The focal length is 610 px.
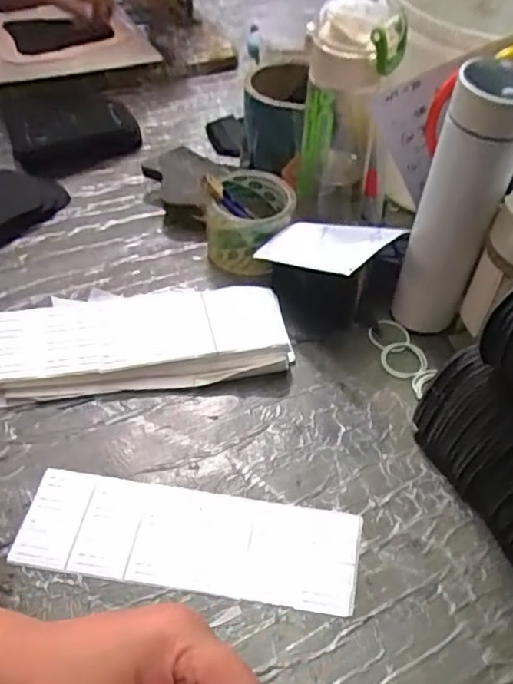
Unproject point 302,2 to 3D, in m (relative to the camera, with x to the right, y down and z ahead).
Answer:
(0.058, -0.380, 0.800)

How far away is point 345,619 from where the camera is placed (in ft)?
1.34

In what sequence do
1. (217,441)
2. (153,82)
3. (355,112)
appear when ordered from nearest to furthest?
(217,441)
(355,112)
(153,82)

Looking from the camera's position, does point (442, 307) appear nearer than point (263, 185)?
Yes

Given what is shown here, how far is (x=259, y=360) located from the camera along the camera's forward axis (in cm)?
56.0

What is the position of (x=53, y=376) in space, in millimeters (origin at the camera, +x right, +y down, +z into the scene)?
(-172, 35, 540)

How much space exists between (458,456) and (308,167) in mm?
378

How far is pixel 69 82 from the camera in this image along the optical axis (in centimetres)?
87.5

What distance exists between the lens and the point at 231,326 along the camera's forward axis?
22.49 inches

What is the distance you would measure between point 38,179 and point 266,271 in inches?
11.39

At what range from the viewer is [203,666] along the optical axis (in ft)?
0.76

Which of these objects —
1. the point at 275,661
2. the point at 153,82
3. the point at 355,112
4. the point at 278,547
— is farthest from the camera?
the point at 153,82

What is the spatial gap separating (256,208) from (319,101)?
121mm

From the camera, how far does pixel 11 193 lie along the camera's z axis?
0.73 m

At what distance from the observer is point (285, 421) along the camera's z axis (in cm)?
53.5

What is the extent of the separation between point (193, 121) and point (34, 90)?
0.20 m

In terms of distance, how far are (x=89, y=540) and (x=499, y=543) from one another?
31.7 cm

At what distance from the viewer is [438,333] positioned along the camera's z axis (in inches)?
24.32

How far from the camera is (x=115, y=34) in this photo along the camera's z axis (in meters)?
0.97

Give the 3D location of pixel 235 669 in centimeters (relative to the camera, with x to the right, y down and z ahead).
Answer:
(-0.9, 13.8, 23.6)

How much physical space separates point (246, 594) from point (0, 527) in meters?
0.19

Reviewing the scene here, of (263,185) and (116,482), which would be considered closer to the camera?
(116,482)
